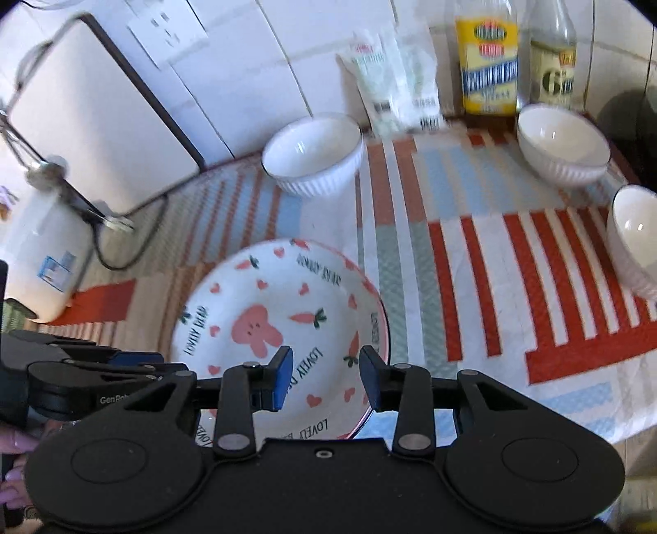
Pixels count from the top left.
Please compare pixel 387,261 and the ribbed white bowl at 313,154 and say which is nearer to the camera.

Pixel 387,261.

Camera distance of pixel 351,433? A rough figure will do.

183 millimeters.

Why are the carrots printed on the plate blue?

They're not blue; they're reddish-orange.

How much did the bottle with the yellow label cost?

Can't tell from the photo.

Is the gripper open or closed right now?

The gripper is open, with a gap between its two fingers.

